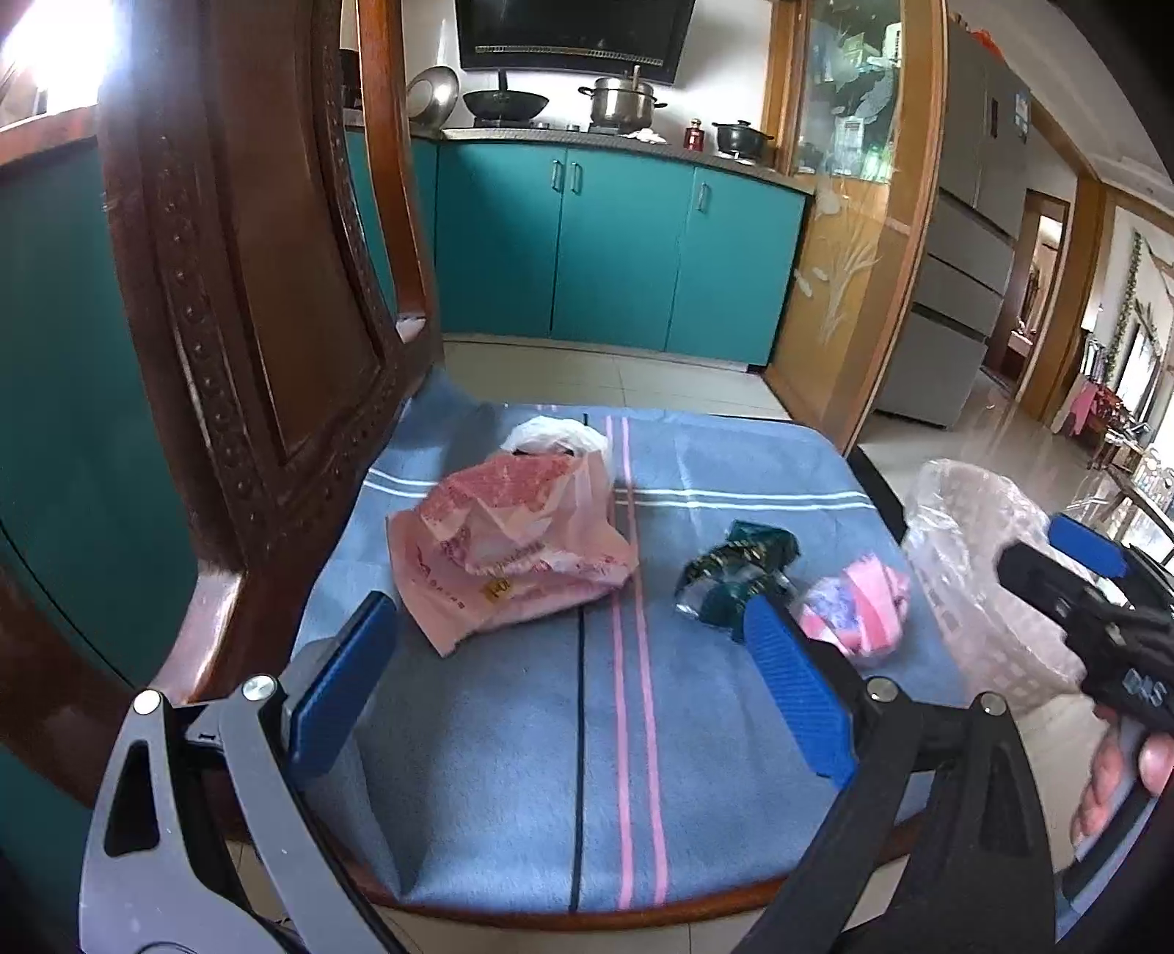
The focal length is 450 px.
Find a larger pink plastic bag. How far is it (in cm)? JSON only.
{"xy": [514, 542], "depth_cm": 22.1}
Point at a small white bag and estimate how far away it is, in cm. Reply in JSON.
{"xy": [555, 436], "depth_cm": 29.0}
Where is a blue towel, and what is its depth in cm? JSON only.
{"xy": [514, 771], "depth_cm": 17.3}
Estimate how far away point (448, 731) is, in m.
0.186
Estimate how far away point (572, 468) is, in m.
0.241
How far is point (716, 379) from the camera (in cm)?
156.8
